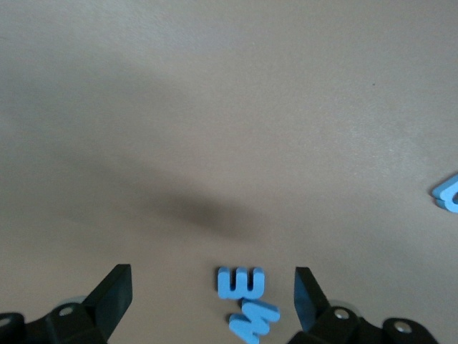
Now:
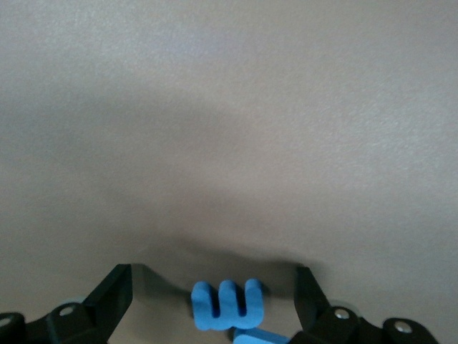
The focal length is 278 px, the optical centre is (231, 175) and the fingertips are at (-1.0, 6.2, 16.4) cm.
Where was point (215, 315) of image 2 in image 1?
[232, 289]
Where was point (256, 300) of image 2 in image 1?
[260, 280]
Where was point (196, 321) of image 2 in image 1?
[219, 292]
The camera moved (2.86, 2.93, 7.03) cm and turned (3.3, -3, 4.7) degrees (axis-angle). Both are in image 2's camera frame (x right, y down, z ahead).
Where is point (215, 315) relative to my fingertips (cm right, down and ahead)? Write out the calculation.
Match in image 1: (232, 289)
Lens distortion: small
Corrected for the turn = (232, 289) rotated by (-3.3, 3, -4.7) degrees = (257, 307)
Disparity in x = 257 - 215 = 42 px
Pixels from centre = 257 - 231 = 26 px
Depth = (focal length · move right - pixels from centre · move ahead) / disparity = (278 · 2.86 - 26 · 7.03) / 42 = (795.08 - 182.78) / 42 = 612.3 / 42 = 14.6 cm
Right of the camera = (x - centre x) · depth / focal length = (215 - 231) · 14.6 / 278 = -0.8 cm
Down from the camera = (y - centre y) · depth / focal length = (315 - 175) · 14.6 / 278 = 7.4 cm
Offset = (right, down, depth) - fingertips = (-0.8, 7.4, 14.6) - (-1.0, 6.2, 16.4) = (0.2, 1.2, -1.8) cm
Would closing now pinch that exact spot? maybe
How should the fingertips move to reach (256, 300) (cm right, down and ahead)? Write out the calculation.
Match in image 1: (260, 280)
Lens distortion: small
Corrected for the turn = (260, 280) rotated by (-3.3, 3, -4.7) degrees = (285, 296)
Disparity in x = 285 - 256 = 29 px
Pixels from centre = 285 - 231 = 54 px
Depth = (focal length · move right - pixels from centre · move ahead) / disparity = (278 · 2.86 - 54 · 7.03) / 29 = (795.08 - 379.62) / 29 = 415.46 / 29 = 14.3 cm
Right of the camera = (x - centre x) · depth / focal length = (256 - 231) · 14.3 / 278 = 1.3 cm
Down from the camera = (y - centre y) · depth / focal length = (300 - 175) · 14.3 / 278 = 6.4 cm
Offset = (right, down, depth) - fingertips = (1.3, 6.4, 14.3) - (-1.0, 6.2, 16.4) = (2.3, 0.2, -2.1) cm
Would closing now pinch that exact spot? maybe
